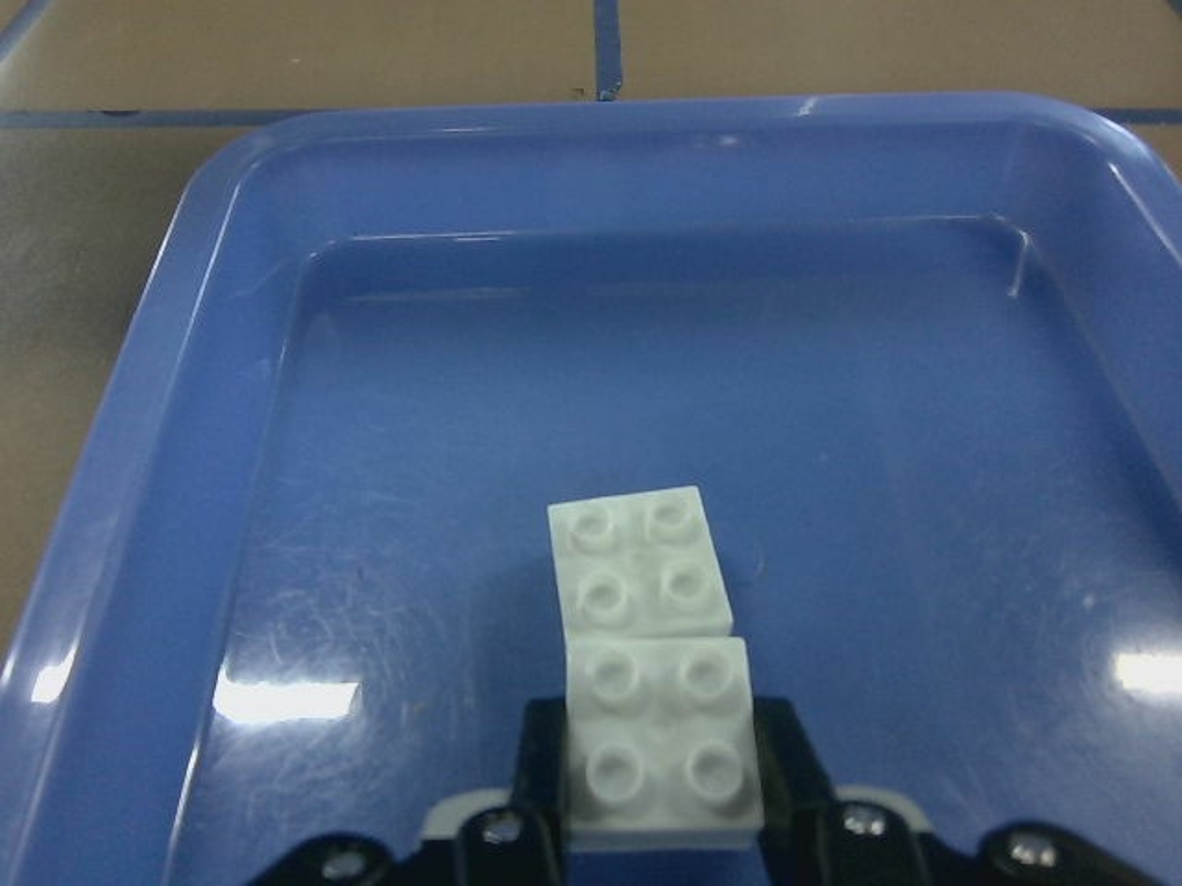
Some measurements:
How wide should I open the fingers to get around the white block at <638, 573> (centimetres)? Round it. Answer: about 3cm
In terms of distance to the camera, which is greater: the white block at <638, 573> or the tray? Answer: the tray
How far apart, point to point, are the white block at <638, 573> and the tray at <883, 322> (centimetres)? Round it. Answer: about 12cm
